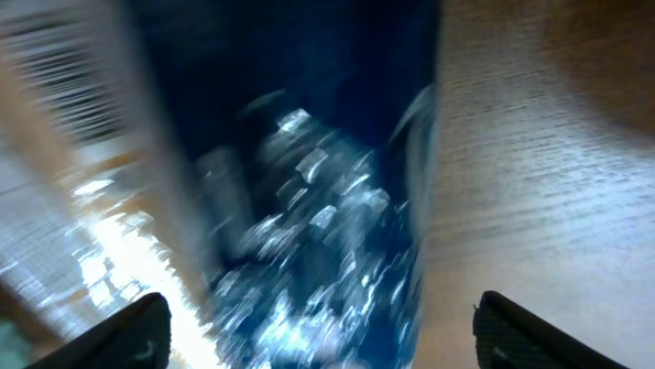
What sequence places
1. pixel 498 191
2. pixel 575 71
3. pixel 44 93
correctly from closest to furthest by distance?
1. pixel 44 93
2. pixel 575 71
3. pixel 498 191

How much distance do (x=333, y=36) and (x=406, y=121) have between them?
0.122 ft

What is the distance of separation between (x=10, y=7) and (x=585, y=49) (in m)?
0.161

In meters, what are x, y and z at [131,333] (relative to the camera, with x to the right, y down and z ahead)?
(-0.041, 0.032, 0.076)

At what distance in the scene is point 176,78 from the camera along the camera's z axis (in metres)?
0.106

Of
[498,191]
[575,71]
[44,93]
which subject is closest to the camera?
[44,93]

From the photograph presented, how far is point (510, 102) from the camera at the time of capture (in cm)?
12.6

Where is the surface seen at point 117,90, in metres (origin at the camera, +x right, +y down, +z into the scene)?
(-0.061, -0.027, 0.104)

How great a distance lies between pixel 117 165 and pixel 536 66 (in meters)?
0.140

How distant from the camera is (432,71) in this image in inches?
4.68

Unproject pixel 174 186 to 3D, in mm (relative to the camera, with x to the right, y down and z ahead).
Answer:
(-51, 1, 120)

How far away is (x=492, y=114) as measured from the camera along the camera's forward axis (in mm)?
128

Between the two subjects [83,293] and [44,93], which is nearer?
[44,93]

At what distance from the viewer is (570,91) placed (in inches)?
4.82

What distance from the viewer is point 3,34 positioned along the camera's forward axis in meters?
0.087

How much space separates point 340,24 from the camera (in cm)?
10.0

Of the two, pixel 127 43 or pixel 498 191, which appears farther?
pixel 498 191

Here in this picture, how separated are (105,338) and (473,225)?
0.462 ft

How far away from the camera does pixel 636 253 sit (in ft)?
0.542

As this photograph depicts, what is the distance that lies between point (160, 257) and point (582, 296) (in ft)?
0.676

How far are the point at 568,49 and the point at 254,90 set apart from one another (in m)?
0.103

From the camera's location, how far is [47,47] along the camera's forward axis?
0.091 m
